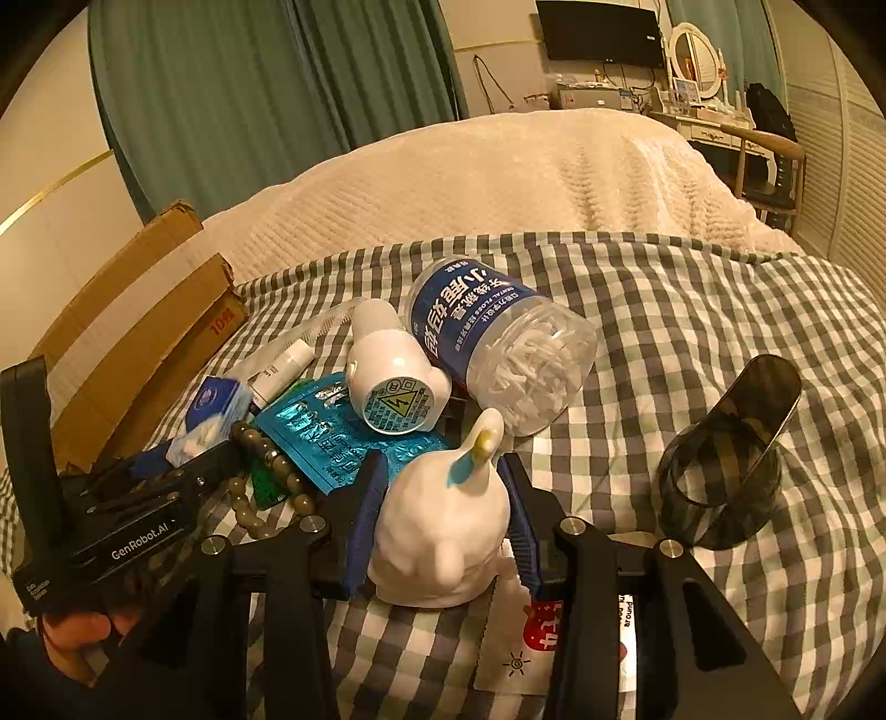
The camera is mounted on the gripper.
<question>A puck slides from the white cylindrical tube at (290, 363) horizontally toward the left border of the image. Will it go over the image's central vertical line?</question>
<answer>no</answer>
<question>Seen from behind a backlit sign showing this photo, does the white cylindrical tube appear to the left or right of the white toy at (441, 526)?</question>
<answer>right</answer>
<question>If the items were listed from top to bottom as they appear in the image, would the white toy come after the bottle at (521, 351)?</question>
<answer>yes</answer>
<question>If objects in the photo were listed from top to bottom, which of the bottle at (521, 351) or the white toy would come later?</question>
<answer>the white toy</answer>
